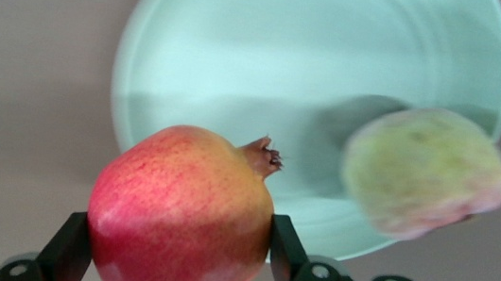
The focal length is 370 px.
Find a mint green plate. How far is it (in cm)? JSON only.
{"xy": [313, 18], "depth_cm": 21.7}
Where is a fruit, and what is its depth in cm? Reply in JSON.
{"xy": [181, 206], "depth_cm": 12.4}
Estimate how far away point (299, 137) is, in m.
0.244
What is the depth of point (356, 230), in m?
0.257
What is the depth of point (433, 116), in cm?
19.9
